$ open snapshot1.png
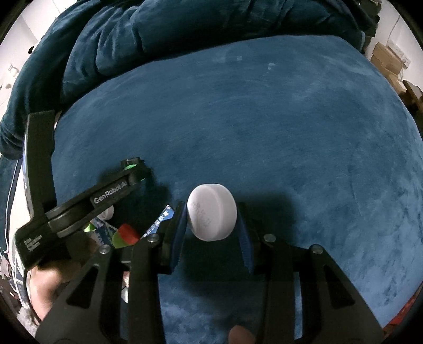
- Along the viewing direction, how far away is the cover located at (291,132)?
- The depth is 188 mm.
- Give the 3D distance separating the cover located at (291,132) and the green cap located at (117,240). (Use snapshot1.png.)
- roughly 251 mm
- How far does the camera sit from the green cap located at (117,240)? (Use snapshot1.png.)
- The green cap located at (117,240) sits about 153 mm away.
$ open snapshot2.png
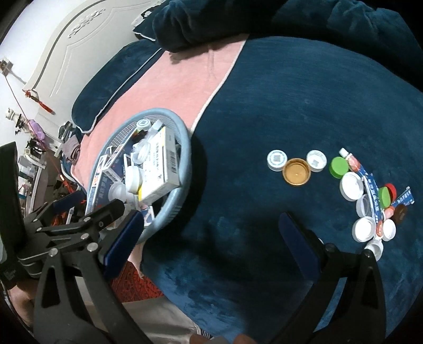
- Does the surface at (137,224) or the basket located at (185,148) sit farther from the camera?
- The farther one is the basket located at (185,148).
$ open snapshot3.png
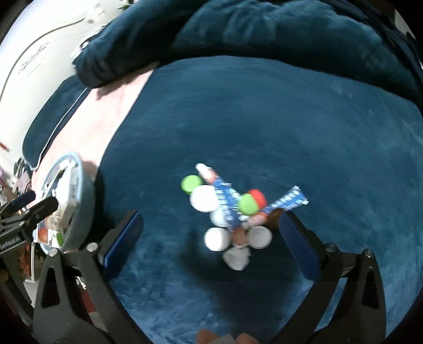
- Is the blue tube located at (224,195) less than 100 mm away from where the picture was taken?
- No.
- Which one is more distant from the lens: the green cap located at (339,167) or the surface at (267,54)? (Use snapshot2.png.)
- The surface at (267,54) sits farther back.
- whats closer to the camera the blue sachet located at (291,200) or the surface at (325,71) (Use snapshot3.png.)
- The blue sachet located at (291,200) is nearer.
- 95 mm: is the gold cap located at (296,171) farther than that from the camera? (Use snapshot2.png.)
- Yes.
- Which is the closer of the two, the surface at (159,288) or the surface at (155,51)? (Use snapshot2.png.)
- The surface at (159,288) is closer.
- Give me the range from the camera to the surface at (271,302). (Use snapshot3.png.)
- 148 mm or so.
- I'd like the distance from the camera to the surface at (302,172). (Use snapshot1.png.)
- That's 166 mm.
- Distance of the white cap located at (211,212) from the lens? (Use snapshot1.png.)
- It's 104 mm away.
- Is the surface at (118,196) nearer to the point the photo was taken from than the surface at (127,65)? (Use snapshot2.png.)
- Yes.
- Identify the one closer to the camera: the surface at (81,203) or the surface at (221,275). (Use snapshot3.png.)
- Closer: the surface at (221,275)
